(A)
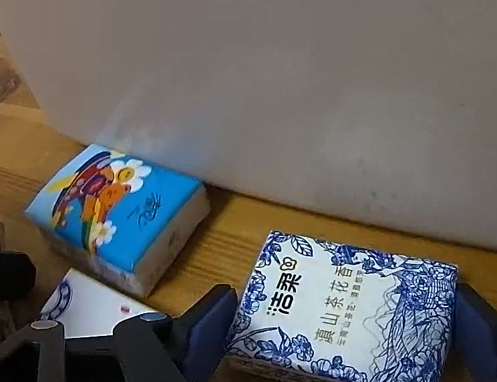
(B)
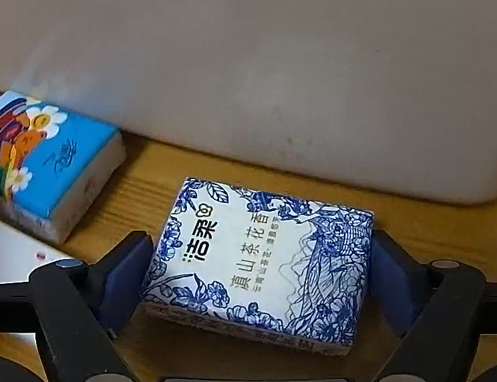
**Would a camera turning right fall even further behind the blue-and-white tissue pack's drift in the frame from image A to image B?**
Yes.

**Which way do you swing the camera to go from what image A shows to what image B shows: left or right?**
Right.

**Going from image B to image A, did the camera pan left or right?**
Left.

